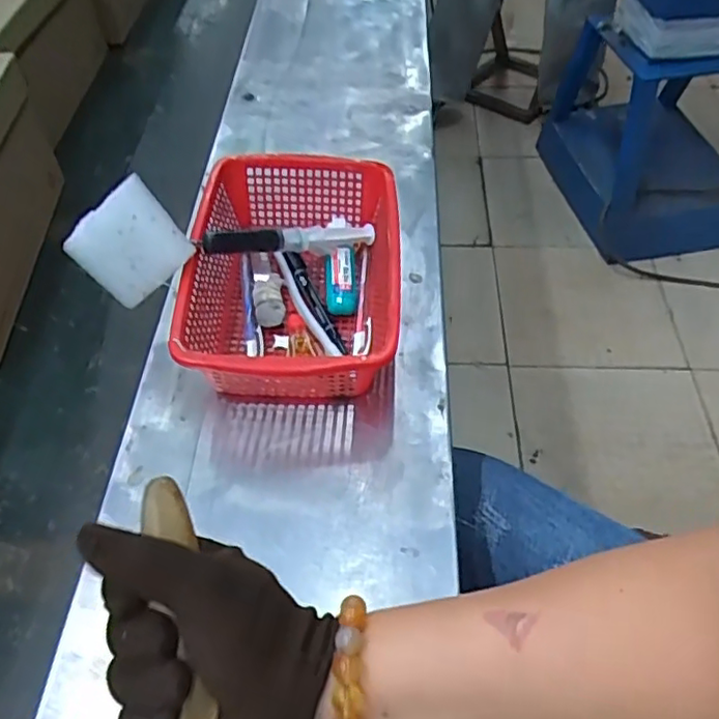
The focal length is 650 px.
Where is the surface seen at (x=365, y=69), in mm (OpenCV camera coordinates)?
(6, -330, 738)

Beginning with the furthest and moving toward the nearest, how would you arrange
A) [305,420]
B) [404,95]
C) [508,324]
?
[508,324] → [404,95] → [305,420]

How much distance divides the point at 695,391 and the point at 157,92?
4.023 feet

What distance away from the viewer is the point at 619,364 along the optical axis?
1456 mm

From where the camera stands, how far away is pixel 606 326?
1.50 meters

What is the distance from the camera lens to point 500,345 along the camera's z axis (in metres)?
1.49

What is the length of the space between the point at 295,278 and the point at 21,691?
1.079 feet

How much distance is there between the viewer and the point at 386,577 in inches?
15.50

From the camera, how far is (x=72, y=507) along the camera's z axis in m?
0.44

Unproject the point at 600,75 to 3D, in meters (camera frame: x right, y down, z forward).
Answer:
(0.759, -0.896, 2.042)

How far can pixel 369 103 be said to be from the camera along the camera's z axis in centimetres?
71.3

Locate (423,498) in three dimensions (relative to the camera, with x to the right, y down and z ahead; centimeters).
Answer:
(4.1, 9.1, 42.1)

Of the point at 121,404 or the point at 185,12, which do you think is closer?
the point at 121,404

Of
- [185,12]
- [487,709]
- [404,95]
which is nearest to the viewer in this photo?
[487,709]

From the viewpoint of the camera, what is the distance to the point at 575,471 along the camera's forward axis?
1.32 meters

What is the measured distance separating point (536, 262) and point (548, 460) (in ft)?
1.87

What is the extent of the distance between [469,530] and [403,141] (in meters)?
0.40

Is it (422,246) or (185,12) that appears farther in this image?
(185,12)

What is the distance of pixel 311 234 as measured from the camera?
1.668ft

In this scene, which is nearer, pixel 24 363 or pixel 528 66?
pixel 24 363

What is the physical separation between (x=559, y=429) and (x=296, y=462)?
104.0cm

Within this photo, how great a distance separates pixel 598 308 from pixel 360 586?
52.17 inches

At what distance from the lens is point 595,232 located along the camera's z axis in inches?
65.38
